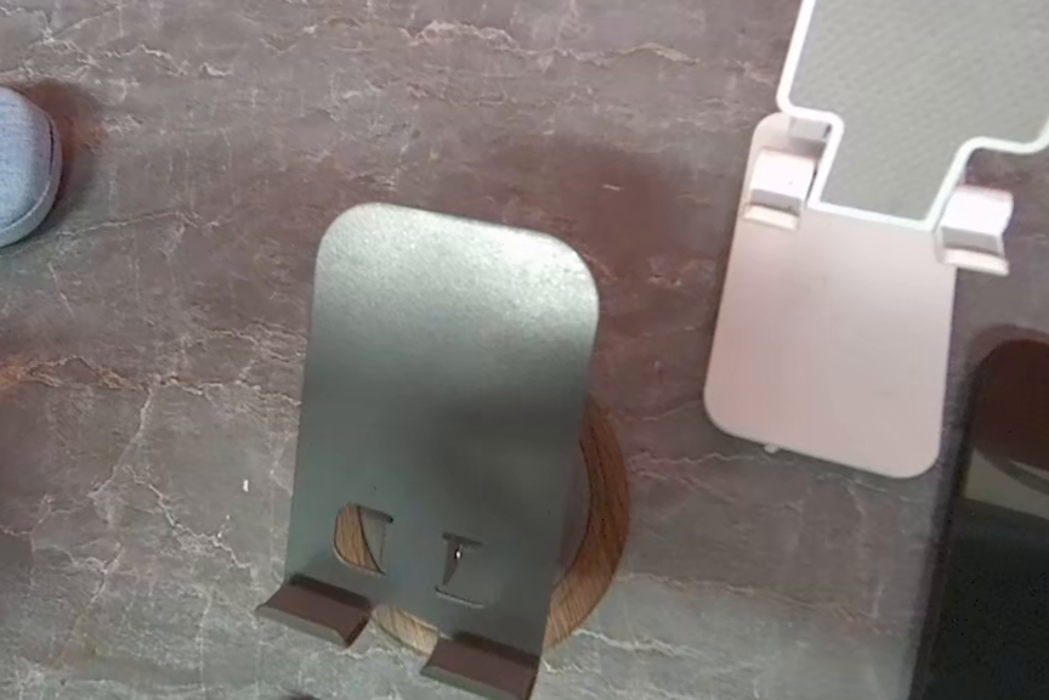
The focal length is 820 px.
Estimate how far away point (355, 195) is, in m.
0.311
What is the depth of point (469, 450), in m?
0.188
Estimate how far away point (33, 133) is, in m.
0.313
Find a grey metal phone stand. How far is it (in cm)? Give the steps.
Location: (455, 308)
Opposite edges: (408, 612), (472, 219)
Size in the image = sqrt((472 - 408)**2 + (612 - 219)**2) = 398 px
True size ~ 9.1 cm
Distance = focal length * true size / size in the image = 820 * 9.1 / 398 = 18.7 cm
